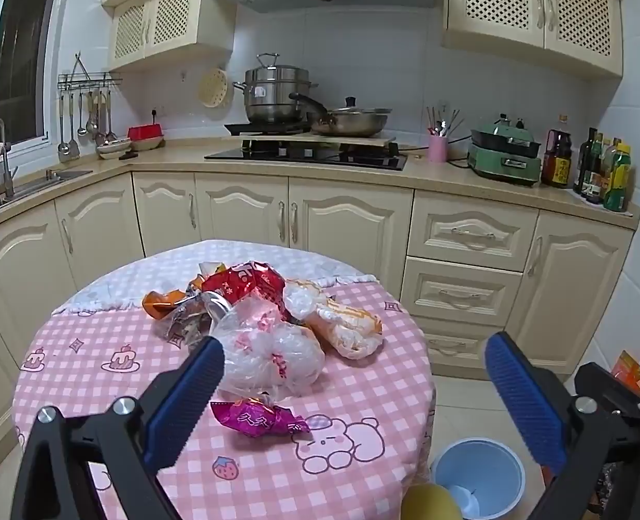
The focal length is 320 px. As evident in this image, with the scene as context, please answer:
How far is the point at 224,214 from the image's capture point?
3.804 feet

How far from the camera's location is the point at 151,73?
1610mm

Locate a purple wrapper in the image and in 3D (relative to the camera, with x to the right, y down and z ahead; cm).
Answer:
(260, 419), at (-5.2, 13.4, 24.3)

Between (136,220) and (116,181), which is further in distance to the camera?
(136,220)

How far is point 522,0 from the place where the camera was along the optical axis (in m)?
0.684

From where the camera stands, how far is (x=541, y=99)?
105.1 centimetres

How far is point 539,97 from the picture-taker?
3.445 ft

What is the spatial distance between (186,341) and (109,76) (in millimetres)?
1928

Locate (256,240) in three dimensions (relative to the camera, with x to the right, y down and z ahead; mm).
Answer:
(-234, -69, 1165)

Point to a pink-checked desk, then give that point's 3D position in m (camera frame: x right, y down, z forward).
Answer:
(247,487), at (-0.064, 0.185, 0.208)

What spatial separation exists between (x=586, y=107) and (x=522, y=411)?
5.424ft

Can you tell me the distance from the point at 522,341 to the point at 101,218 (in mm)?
1760

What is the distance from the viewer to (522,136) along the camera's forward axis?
83.0 centimetres

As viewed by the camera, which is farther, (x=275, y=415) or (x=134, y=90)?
(x=134, y=90)

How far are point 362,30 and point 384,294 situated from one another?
4.349 feet

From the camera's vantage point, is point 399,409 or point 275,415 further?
point 399,409

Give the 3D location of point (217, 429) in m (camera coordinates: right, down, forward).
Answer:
(-0.100, 0.159, 0.260)

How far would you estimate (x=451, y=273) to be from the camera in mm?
979

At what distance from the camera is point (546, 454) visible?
0.056 metres
